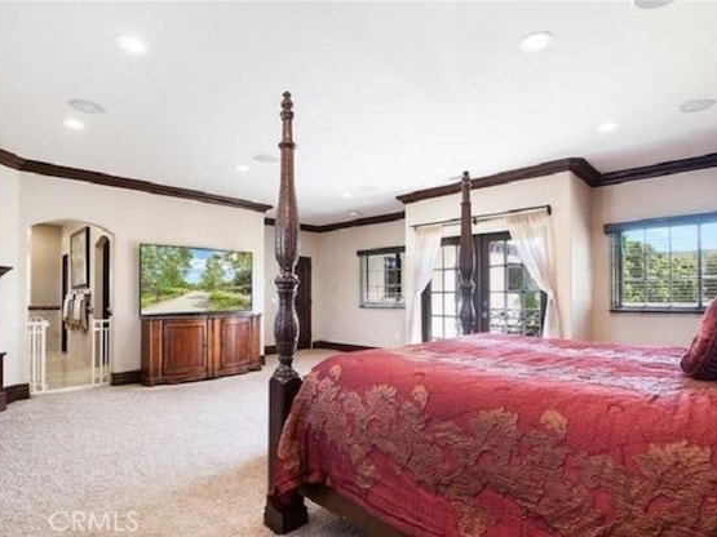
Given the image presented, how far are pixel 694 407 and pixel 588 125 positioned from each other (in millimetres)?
3160

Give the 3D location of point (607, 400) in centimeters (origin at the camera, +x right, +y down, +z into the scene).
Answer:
(82, 44, 142)

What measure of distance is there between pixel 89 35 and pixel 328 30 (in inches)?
53.0

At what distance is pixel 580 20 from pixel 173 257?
17.7 ft

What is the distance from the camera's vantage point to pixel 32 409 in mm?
4399

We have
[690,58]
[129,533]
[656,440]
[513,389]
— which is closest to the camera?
[656,440]

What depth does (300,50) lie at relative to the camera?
262 cm

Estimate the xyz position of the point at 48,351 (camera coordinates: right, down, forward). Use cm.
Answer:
(-586, 157, 831)

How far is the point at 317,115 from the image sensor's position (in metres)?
3.55

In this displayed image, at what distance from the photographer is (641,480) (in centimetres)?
126

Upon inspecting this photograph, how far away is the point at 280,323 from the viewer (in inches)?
90.5

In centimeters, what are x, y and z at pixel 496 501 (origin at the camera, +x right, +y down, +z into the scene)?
(48, 81, 151)

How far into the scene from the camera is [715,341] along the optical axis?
1649mm

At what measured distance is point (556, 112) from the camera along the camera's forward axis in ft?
11.6

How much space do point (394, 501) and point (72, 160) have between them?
503cm

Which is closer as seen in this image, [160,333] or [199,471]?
[199,471]

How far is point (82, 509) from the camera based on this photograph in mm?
2419

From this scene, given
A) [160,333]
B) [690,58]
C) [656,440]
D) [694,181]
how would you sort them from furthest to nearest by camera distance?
[160,333]
[694,181]
[690,58]
[656,440]

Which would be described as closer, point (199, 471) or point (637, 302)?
point (199, 471)

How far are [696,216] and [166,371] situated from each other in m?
6.44

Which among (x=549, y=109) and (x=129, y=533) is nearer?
(x=129, y=533)

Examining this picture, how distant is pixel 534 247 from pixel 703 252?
1723mm

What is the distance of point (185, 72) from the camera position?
2874mm
